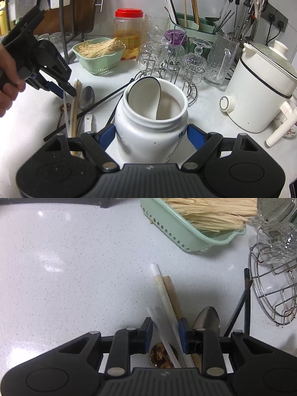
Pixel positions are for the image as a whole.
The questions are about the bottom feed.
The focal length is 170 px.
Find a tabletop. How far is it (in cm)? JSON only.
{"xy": [54, 267], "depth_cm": 15.7}
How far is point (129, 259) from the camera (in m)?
0.192
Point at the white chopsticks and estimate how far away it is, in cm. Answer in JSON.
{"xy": [167, 300], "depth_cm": 18.5}
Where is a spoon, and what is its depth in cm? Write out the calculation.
Location: (206, 319)
Edge pixels: (197, 316), (220, 322)
Size in the image = sqrt((220 - 197)^2 + (322 - 316)^2) = 24 px
Actual size: about 2.5 cm
Distance from the camera = focal length * actual size / size in the image = 170 * 2.5 / 24 = 17.7 cm
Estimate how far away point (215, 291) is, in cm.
21.9
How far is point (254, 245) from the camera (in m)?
0.275
